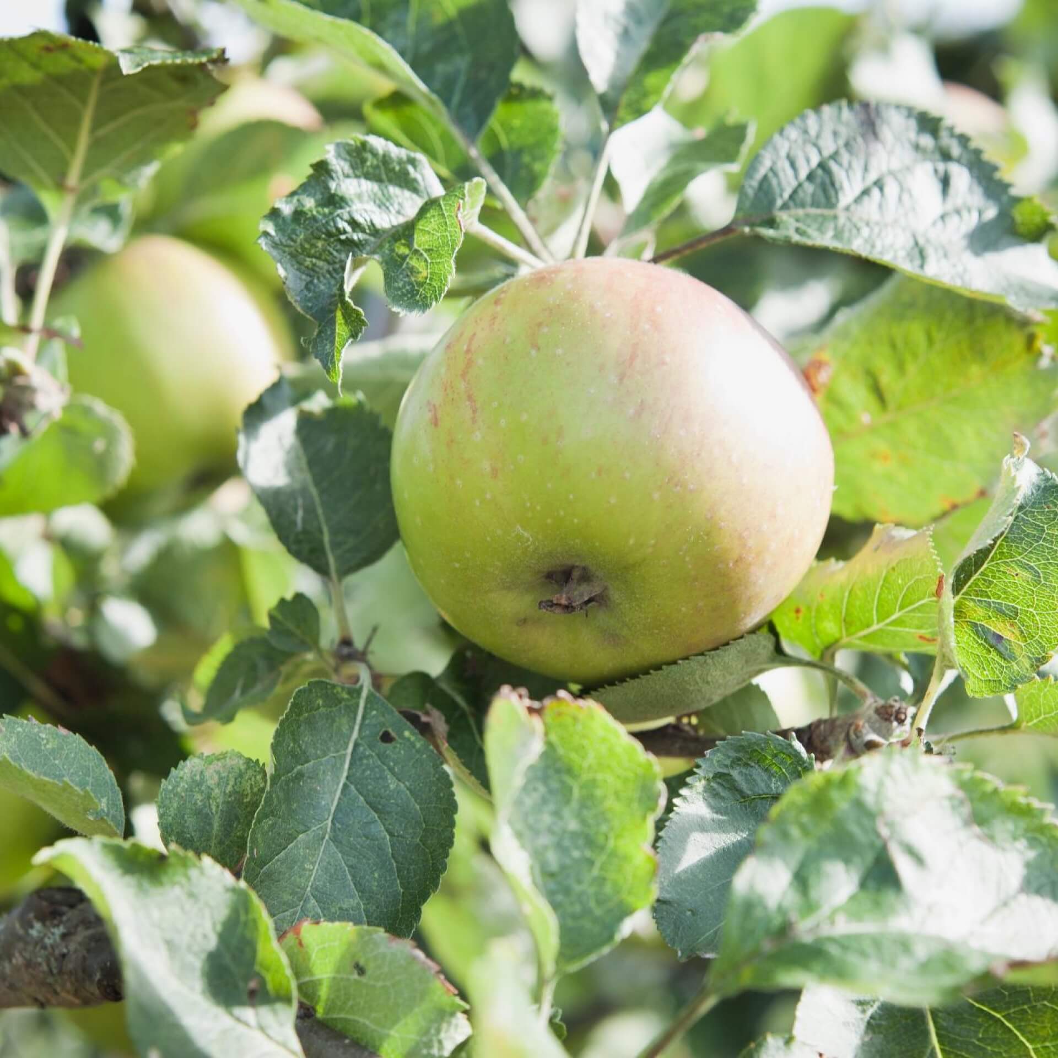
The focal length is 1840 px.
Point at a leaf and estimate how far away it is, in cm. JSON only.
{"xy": [571, 822], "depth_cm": 26.5}
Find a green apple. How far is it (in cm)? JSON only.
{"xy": [608, 471], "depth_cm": 29.6}
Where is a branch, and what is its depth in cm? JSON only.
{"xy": [808, 734], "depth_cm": 33.0}
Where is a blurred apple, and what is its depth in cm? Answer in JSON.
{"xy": [173, 354], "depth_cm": 48.1}
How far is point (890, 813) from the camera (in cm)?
26.3
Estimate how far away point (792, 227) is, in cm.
35.0
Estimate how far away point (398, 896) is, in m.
0.311
